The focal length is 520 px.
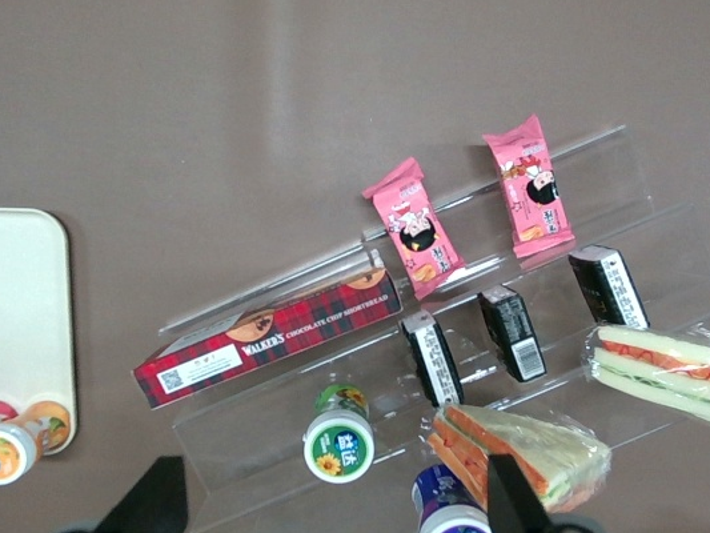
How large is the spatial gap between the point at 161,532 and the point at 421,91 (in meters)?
0.49

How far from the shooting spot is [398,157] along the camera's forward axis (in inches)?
21.20

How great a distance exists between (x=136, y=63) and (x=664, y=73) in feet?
1.78

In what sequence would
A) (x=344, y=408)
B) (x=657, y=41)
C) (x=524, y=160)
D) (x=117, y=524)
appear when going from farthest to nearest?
(x=657, y=41)
(x=524, y=160)
(x=344, y=408)
(x=117, y=524)

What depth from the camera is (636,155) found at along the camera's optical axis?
0.54 meters

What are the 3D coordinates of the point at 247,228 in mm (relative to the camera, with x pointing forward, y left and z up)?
(547, 113, 40)

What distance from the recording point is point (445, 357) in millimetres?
416

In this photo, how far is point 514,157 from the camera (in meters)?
0.47

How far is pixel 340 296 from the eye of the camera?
0.44 meters

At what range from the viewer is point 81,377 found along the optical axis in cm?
56.5

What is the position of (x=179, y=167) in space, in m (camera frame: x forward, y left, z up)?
(0.541, 0.182, 0.103)

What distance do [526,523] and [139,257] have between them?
0.53 m

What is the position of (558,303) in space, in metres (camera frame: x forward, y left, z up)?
(0.548, -0.221, -0.040)

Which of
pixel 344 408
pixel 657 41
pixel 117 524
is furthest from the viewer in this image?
pixel 657 41

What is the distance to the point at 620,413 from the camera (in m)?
0.57

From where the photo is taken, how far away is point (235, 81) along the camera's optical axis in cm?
53.2

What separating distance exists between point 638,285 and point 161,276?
0.52 m

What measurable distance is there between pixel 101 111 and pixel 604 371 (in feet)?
1.75

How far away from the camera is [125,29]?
0.53 m

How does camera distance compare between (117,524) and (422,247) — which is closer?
(117,524)

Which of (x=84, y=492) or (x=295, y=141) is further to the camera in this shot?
(x=84, y=492)

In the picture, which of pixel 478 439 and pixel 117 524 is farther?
pixel 478 439

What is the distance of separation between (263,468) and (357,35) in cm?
47.0
